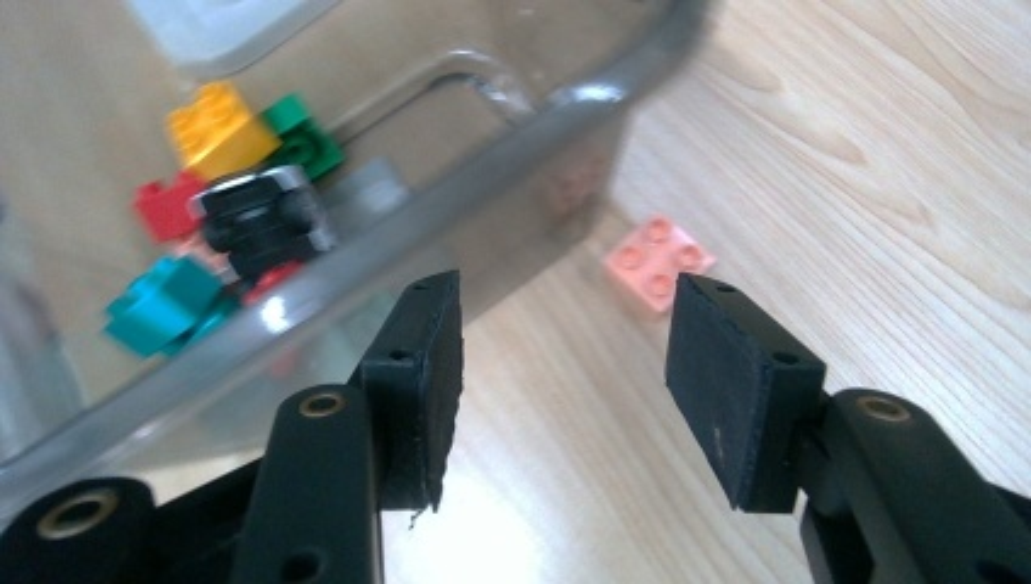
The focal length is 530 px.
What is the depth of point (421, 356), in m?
0.074
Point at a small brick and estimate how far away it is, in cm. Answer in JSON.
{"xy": [657, 264], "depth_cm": 21.0}
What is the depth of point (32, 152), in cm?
29.5
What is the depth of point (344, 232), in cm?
25.0
